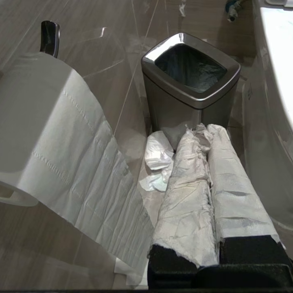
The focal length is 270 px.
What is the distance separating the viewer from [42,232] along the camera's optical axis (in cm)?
39.3

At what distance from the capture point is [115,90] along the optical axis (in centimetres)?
59.6

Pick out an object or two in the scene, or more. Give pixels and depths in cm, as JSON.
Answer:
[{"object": "toilet roll", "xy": [22, 130], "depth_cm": 20.2}]

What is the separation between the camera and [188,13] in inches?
39.60

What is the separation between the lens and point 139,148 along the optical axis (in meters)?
0.84

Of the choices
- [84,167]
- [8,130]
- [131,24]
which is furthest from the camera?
[131,24]

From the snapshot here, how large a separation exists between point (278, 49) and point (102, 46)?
338mm

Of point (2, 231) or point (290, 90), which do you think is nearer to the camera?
point (2, 231)

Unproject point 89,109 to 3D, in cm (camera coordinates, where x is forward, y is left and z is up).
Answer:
(25.5, 5.2, 3.4)

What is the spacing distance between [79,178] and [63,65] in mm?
100

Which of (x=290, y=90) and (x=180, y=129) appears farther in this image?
(x=180, y=129)

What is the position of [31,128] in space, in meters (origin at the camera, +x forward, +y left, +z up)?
(0.205, 0.083, 0.013)

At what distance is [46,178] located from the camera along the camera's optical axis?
0.21 metres

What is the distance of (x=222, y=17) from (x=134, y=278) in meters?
0.93

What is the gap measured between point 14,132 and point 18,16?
16.5cm

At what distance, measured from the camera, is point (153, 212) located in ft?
2.64

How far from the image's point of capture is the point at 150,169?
0.86 metres

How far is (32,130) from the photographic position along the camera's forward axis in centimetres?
20.4
